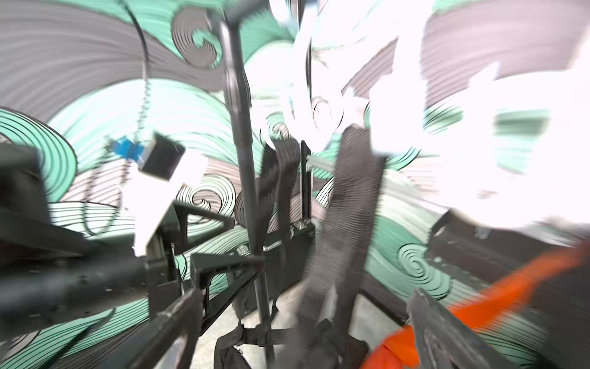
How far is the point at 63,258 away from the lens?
0.15 meters

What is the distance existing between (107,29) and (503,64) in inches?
28.62

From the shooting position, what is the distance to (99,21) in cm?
38.1

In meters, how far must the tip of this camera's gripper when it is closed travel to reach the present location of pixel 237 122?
0.23

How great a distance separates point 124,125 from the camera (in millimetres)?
448

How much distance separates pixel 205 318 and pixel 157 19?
54.4cm

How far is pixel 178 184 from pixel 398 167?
1.700 feet

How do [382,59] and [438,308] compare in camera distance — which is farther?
[382,59]

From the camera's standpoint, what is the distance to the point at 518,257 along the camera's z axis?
37.0 centimetres

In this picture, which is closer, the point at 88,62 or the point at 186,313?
the point at 186,313

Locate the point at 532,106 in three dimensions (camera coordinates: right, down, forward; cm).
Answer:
(39.2, -11.9, 34.7)

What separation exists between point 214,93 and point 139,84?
15.9 centimetres

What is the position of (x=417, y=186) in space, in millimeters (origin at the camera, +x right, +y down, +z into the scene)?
(294, 11, 519)

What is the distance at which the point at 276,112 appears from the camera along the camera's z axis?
699 millimetres

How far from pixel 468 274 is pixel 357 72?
0.49m

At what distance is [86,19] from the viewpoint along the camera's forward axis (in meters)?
0.37

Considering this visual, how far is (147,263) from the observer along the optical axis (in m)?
0.17

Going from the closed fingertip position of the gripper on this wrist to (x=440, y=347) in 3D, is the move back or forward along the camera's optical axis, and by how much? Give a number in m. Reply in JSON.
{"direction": "back", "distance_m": 0.021}

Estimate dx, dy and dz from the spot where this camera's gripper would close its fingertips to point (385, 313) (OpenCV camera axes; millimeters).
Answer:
(273, 344, 573)

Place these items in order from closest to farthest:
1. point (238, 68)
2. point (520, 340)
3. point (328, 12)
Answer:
point (238, 68)
point (520, 340)
point (328, 12)

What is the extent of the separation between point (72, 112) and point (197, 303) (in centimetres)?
52.1

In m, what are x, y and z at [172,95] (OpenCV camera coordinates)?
(-0.303, -0.192, 0.488)

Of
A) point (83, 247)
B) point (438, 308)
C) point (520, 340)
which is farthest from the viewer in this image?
point (520, 340)

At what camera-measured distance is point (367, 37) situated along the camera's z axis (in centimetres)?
53.0

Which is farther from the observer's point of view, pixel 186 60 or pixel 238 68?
pixel 186 60

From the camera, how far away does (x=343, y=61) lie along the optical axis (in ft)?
1.96

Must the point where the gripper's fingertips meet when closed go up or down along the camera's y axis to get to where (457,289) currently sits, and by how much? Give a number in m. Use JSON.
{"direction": "down", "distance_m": 0.194}
